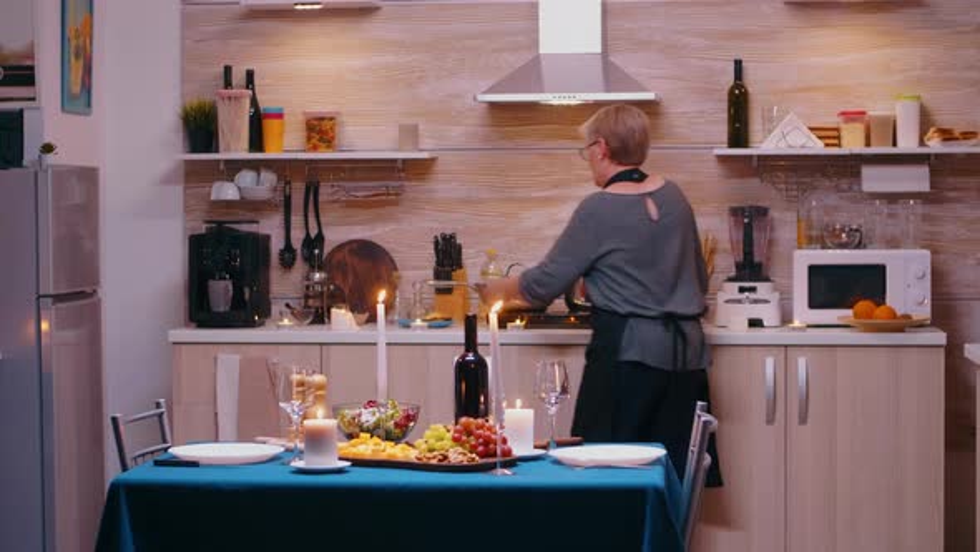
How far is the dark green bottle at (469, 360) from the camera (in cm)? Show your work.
Edges: (471, 313), (471, 417)
Real size ≈ 24.0 cm
Size in pixels = 417 - 313 = 104 px
Focal length ≈ 1520 px
Depth = focal length * real size / size in pixels = 1520 * 24.0 / 104 = 350.8 cm
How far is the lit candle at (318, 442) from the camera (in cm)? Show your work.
Edges: (320, 417), (320, 467)
Real size ≈ 10.0 cm
Size in pixels = 467 - 417 = 50 px
Depth = focal length * real size / size in pixels = 1520 * 10.0 / 50 = 304.0 cm
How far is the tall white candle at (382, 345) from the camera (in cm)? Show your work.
Edges: (382, 289), (382, 402)
Real size ≈ 25.8 cm
Size in pixels = 402 - 289 = 113 px
Depth = focal length * real size / size in pixels = 1520 * 25.8 / 113 = 347.0 cm
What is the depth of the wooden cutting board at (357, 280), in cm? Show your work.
Edges: (366, 238), (366, 321)
Real size ≈ 31.1 cm
Size in pixels = 321 - 238 = 83 px
Depth = focal length * real size / size in pixels = 1520 * 31.1 / 83 = 569.5 cm
